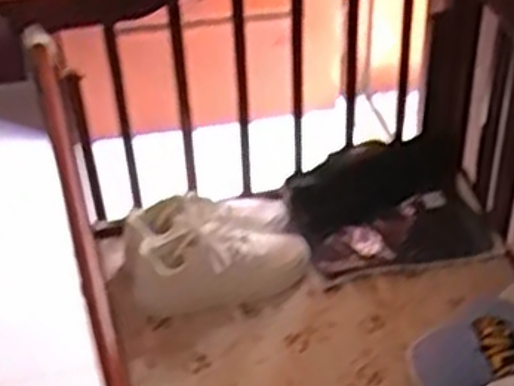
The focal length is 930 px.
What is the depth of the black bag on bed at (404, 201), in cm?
159.3
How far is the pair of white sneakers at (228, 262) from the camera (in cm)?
147.8
